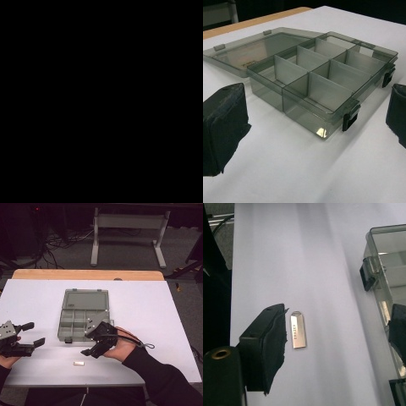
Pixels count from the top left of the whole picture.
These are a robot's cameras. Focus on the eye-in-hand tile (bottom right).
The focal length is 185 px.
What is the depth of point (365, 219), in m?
0.246
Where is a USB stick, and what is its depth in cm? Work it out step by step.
Pixel: (299, 330)
Opposite edges: (296, 311), (300, 347)
Span in the image = sqrt((300 - 296)^2 + (347 - 311)^2) = 36 px
Real span ≈ 3.8 cm
Depth = focal length * real span / span in the image = 185 * 3.8 / 36 = 19.5 cm
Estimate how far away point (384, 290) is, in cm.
16.3
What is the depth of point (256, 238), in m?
0.232
